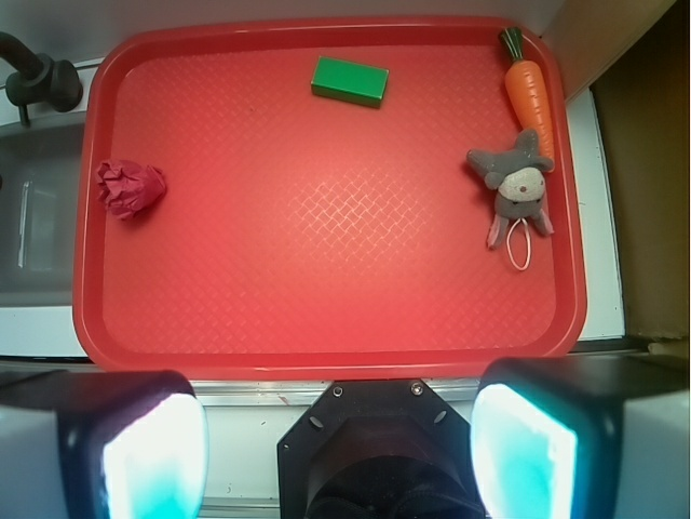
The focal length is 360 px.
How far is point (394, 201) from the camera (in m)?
0.299
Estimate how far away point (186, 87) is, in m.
0.317
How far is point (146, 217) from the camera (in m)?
0.306
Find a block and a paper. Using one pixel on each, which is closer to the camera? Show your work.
Block: pixel (351, 81), depth ≈ 30.1 cm
Paper: pixel (131, 189), depth ≈ 26.9 cm
Comparison: 26.9 < 30.1
Closer: paper
